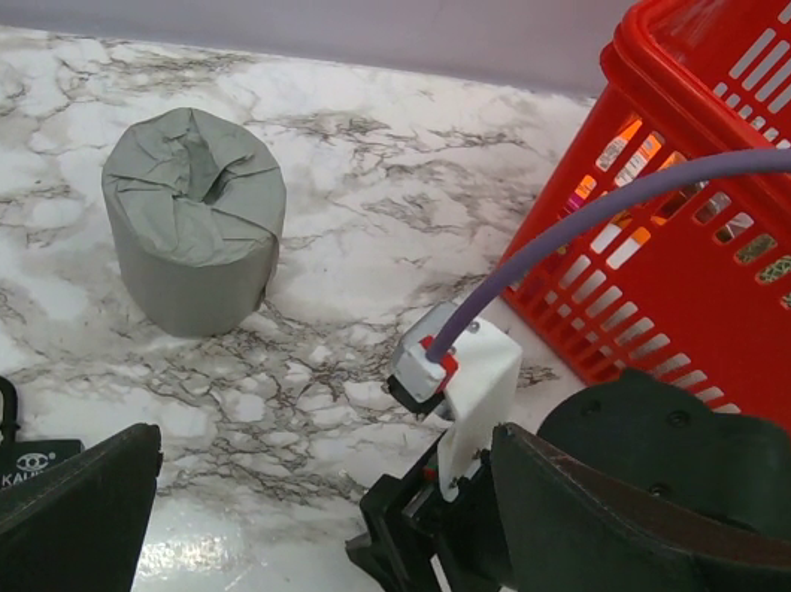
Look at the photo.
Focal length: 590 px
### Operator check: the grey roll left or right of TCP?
left

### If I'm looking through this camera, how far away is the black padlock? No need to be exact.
342 millimetres

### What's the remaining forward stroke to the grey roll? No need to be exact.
213 millimetres

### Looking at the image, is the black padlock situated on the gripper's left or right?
left

